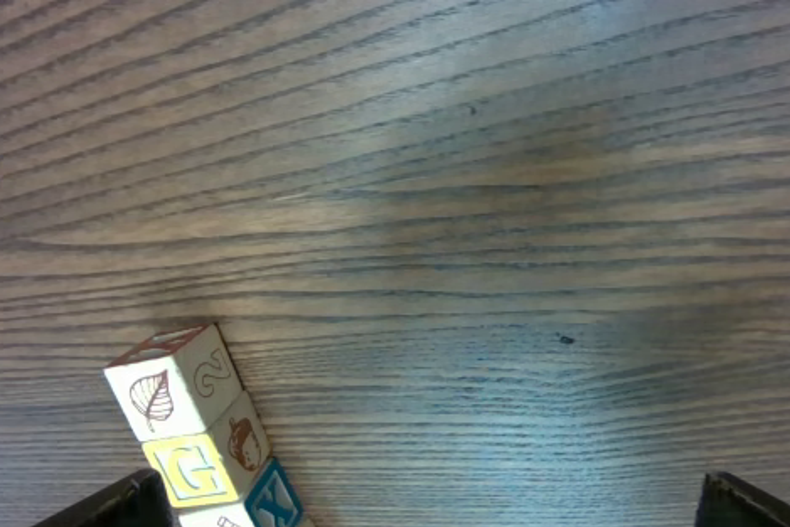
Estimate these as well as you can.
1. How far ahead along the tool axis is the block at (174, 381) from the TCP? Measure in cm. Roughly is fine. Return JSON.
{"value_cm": 8}
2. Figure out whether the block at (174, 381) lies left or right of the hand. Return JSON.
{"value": "left"}
